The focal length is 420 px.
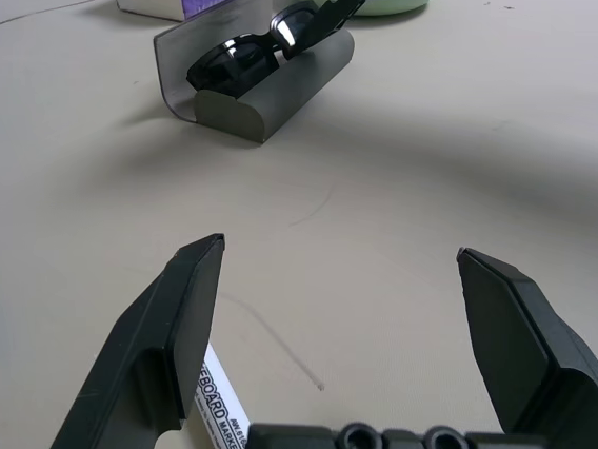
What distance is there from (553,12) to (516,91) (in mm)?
219

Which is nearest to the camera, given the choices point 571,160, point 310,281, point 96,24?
point 310,281

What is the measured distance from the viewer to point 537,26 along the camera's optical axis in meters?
0.430

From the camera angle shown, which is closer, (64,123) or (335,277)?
(335,277)

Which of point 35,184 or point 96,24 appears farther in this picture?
point 96,24

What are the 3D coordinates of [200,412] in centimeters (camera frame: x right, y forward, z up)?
(-3.4, 14.3, -6.6)

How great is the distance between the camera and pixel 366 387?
15.6 centimetres

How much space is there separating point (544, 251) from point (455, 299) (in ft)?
0.204

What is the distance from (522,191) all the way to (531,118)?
90 millimetres

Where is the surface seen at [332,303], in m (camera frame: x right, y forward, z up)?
(0.015, 0.184, -0.035)

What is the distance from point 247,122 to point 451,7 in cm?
33.9

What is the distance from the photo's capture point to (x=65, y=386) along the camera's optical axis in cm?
15.7

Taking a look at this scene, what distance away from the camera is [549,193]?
0.785 ft

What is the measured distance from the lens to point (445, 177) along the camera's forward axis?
0.248 m

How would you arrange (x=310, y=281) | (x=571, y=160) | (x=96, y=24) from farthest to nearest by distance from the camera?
(x=96, y=24) → (x=571, y=160) → (x=310, y=281)

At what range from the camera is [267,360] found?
16.5 cm

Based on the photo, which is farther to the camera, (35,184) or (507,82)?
(507,82)

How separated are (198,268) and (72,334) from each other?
108mm

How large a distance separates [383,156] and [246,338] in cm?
15.0

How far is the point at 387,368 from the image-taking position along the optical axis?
161 mm

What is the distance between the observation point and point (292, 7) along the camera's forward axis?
0.317 metres

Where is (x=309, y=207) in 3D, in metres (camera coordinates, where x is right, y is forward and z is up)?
(0.006, 0.230, 0.009)

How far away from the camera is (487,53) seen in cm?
38.1
